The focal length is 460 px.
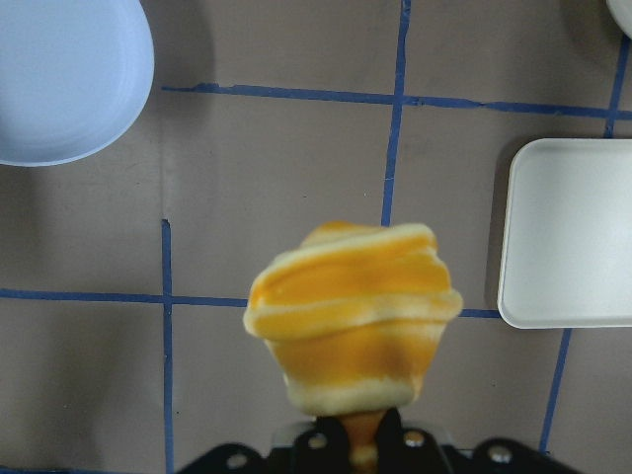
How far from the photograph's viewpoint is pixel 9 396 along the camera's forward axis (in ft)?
1.83

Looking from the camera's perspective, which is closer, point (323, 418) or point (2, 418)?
point (323, 418)

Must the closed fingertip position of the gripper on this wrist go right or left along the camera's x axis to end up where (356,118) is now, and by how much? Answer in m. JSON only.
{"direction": "right", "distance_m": 0.030}

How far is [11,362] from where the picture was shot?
21.56 inches

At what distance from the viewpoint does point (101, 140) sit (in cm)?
45.0

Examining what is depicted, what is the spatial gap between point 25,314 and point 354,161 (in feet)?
1.38

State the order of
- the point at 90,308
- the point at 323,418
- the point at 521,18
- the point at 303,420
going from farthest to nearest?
the point at 303,420, the point at 90,308, the point at 521,18, the point at 323,418

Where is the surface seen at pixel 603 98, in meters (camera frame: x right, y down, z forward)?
(0.308, -0.150, 0.493)

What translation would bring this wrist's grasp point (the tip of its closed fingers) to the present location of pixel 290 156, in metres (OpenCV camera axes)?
(-0.041, -0.145, 0.339)

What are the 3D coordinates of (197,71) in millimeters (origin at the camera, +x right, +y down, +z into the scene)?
(-124, -171, 475)

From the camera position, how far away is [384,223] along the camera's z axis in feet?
1.71

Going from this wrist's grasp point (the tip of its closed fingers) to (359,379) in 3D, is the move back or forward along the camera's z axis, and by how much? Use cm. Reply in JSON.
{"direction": "back", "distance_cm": 2.6}

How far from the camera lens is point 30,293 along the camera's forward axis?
20.79 inches

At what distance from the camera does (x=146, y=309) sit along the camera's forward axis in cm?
53.6

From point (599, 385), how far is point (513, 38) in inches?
17.09

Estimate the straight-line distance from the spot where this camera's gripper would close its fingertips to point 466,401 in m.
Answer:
0.47

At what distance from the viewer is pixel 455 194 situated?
1.685ft

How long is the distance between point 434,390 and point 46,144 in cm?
51.5

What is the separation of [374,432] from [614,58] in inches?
20.63

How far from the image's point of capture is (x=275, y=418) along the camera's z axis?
22.60 inches

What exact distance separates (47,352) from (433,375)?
465 mm

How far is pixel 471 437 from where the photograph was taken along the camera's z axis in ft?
1.93

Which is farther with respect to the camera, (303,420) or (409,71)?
(303,420)

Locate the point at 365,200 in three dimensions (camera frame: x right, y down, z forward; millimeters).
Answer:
(53, -40, 513)

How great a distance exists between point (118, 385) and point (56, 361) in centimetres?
7.7

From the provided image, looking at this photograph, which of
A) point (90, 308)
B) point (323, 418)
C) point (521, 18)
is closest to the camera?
point (323, 418)

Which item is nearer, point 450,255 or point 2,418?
point 450,255
